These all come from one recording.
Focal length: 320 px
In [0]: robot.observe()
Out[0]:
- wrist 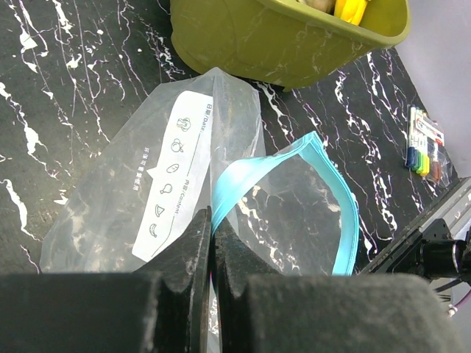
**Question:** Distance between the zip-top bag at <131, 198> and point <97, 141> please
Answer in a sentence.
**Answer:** In the real scene, the zip-top bag at <131, 198> and point <97, 141> are separated by 0.083 m, point to point.

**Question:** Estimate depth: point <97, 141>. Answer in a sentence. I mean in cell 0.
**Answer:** The camera sees point <97, 141> at a depth of 0.337 m.

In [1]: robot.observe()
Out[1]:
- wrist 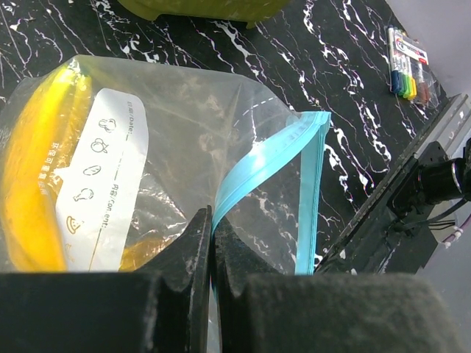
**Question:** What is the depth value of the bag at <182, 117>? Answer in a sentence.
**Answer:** The bag at <182, 117> is at a depth of 0.370 m.

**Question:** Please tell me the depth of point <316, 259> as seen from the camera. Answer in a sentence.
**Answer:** Point <316, 259> appears at a camera distance of 0.404 m.

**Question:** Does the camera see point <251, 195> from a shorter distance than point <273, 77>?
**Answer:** Yes

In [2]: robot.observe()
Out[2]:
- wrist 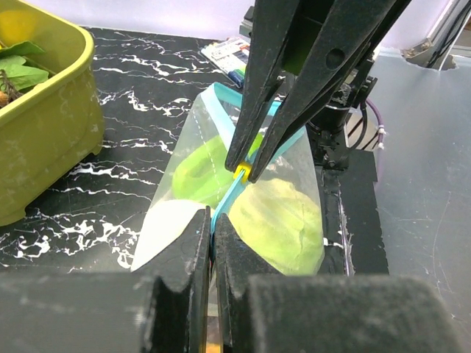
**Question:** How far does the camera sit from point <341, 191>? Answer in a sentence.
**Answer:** The distance from the camera to point <341, 191> is 0.493 m.

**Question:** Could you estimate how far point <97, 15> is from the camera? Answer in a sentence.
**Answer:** The camera sees point <97, 15> at a depth of 0.729 m.

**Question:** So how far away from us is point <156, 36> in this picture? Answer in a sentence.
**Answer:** The camera depth at point <156, 36> is 0.705 m.

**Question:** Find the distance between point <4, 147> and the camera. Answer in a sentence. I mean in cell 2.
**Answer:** The distance from the camera to point <4, 147> is 0.327 m.

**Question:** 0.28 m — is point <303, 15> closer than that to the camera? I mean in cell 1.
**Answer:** No

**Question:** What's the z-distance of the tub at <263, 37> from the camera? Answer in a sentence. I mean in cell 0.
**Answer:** The z-distance from the camera to the tub at <263, 37> is 0.340 m.

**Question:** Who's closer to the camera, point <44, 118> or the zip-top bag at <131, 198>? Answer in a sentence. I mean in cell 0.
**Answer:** Out of point <44, 118> and the zip-top bag at <131, 198>, closest to the camera is point <44, 118>.

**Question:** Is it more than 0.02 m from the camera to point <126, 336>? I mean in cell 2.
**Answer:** Yes

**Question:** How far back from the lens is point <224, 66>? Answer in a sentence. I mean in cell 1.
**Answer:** The estimated depth of point <224, 66> from the camera is 0.409 m.

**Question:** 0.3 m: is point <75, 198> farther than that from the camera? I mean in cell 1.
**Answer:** No

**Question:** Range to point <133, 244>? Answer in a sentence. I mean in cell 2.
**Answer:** From where the picture was taken, point <133, 244> is about 0.411 m away.

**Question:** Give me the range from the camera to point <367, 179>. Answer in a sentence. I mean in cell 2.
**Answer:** Point <367, 179> is at a depth of 0.512 m.

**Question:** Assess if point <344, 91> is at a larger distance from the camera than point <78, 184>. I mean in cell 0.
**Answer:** Yes

